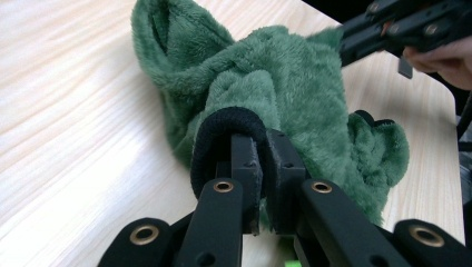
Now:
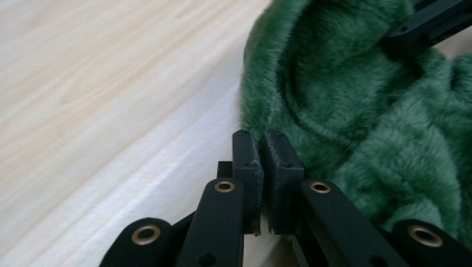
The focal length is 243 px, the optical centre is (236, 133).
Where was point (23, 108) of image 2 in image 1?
out of view
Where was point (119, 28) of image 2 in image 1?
out of view
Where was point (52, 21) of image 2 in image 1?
out of view
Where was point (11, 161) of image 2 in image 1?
out of view
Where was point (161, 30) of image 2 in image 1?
[33, 49]
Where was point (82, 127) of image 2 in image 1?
out of view
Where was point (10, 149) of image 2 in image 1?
out of view
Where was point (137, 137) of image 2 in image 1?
out of view
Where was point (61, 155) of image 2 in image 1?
out of view
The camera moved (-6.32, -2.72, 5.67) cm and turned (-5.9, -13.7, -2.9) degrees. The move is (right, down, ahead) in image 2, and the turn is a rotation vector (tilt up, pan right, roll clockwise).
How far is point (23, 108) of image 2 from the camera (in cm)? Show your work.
Match in image 1: out of view, so can't triangulate
Depth by eye ≈ 14.3 cm
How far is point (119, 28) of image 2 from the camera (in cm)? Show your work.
Match in image 1: out of view, so can't triangulate
Depth by eye ≈ 17.5 cm
